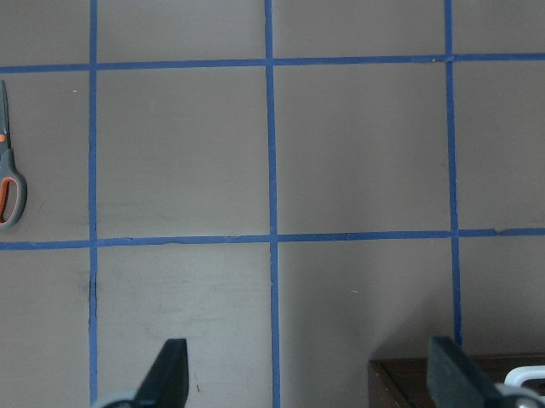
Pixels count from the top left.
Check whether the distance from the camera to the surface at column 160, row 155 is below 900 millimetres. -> Yes
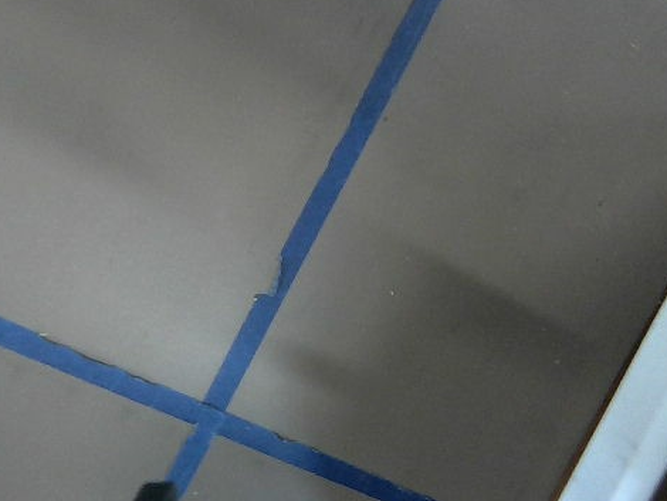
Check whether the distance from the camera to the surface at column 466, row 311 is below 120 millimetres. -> No
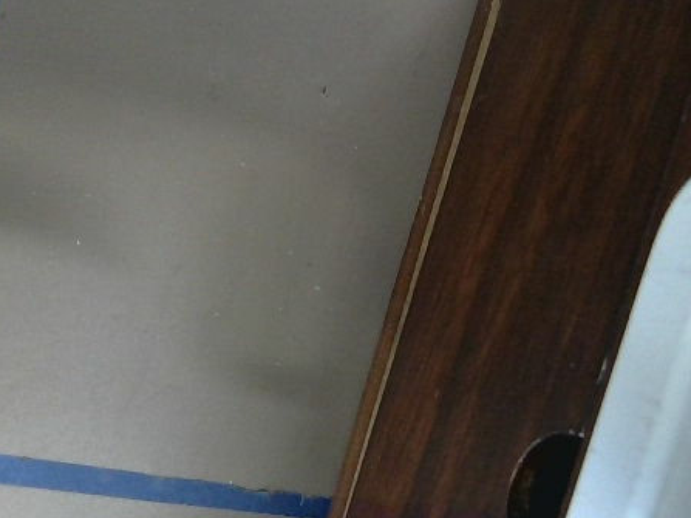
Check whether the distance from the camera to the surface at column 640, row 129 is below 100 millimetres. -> No
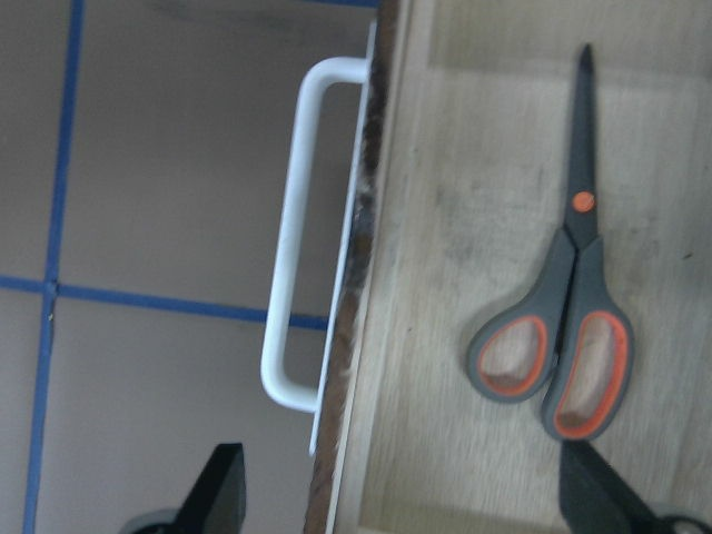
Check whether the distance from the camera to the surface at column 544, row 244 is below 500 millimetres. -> Yes
